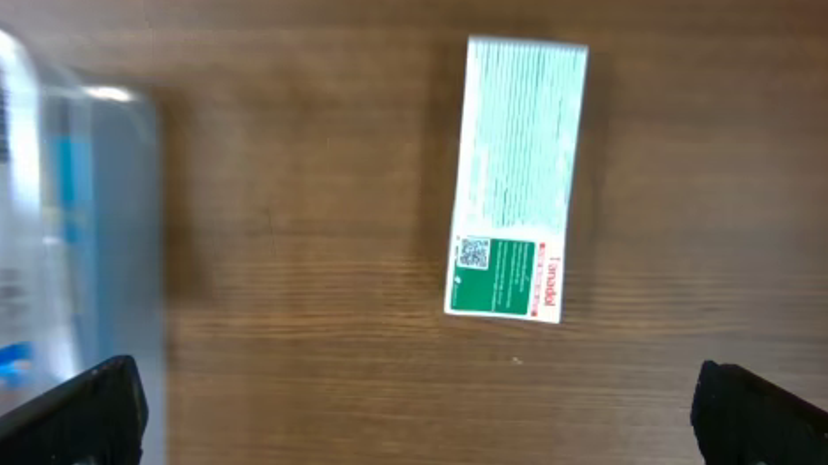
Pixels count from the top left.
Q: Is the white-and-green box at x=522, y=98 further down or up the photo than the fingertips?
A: In the photo, the white-and-green box at x=522, y=98 appears further up.
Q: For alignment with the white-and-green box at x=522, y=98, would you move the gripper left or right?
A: Right, judging by the image.
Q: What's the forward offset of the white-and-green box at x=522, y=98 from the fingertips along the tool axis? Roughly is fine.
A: 7 inches forward.
